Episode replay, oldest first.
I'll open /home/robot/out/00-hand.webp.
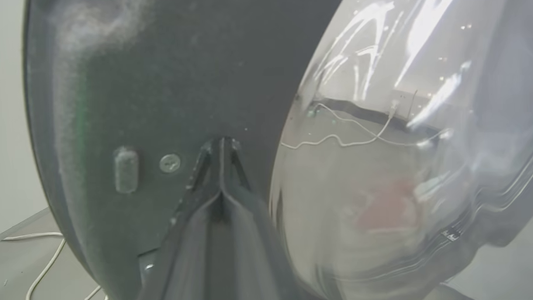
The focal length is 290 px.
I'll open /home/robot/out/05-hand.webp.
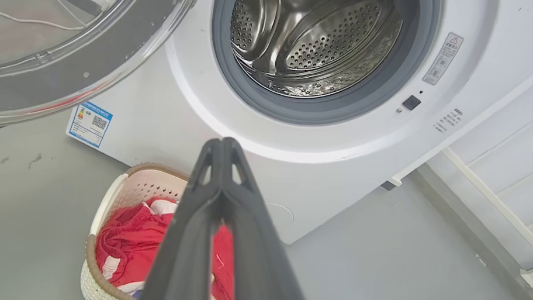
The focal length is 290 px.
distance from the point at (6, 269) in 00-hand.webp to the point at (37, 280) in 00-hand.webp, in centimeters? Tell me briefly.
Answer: Estimated: 10.3 centimetres.
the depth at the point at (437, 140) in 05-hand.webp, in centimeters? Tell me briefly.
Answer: Close to 54.8 centimetres.
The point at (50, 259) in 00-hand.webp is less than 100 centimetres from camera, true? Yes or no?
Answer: yes
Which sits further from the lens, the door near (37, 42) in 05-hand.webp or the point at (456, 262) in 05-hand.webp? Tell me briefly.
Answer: Probably the point at (456, 262) in 05-hand.webp.
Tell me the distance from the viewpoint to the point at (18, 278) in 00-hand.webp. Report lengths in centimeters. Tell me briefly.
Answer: It's roughly 62.3 centimetres from the lens.
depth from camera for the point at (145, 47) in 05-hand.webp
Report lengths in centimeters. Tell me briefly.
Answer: Somewhere near 26.7 centimetres.
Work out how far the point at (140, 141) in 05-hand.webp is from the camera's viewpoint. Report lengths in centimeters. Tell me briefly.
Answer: Around 56.7 centimetres.
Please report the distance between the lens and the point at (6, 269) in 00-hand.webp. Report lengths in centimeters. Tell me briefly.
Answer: It's roughly 63.5 centimetres from the lens.
